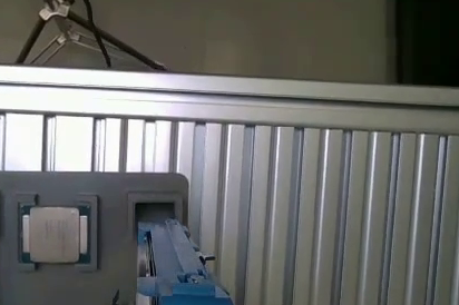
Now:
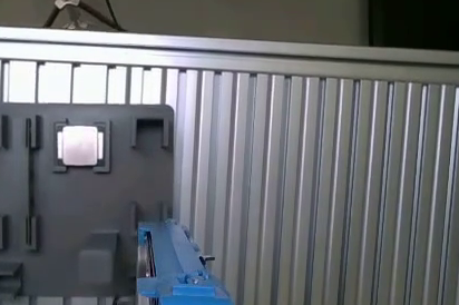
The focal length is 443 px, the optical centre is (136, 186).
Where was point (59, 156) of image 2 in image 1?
[25, 249]
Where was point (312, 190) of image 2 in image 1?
[378, 288]
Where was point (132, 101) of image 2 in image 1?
[129, 169]
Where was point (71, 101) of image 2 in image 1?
[44, 168]
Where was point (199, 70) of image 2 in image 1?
[224, 123]
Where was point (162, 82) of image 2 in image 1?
[171, 140]
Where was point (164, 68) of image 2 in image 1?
[174, 120]
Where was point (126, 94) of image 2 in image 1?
[121, 155]
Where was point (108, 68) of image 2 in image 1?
[95, 120]
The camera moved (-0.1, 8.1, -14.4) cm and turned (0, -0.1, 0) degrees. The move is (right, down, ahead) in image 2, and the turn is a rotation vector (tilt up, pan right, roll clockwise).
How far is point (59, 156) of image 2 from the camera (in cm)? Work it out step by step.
Match in image 1: (25, 249)
Lens distortion: small
Corrected for the turn = (25, 249) rotated by (0, 0.1, 0) degrees = (26, 249)
Shift in y = 249 − 156 = 93 px
Pixels from centre = 249 − 186 = 63 px
Depth = (focal length × move down − pixels from centre × move ahead) / shift = (443 × 8.1 − 63 × (-14.4)) / 93 = (3588.3 − (-907.2)) / 93 = 4495.5 / 93 = 48.3 cm
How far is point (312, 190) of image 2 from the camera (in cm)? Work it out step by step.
Match in image 1: (378, 288)
Lens distortion: small
Corrected for the turn = (378, 288) rotated by (0, 0.1, 0) degrees = (379, 288)
Shift in y = 288 − 190 = 98 px
Pixels from centre = 288 − 186 = 102 px
Depth = (focal length × move down − pixels from centre × move ahead) / shift = (443 × 8.1 − 102 × (-14.4)) / 98 = (3588.3 − (-1468.8)) / 98 = 5057.1 / 98 = 51.6 cm
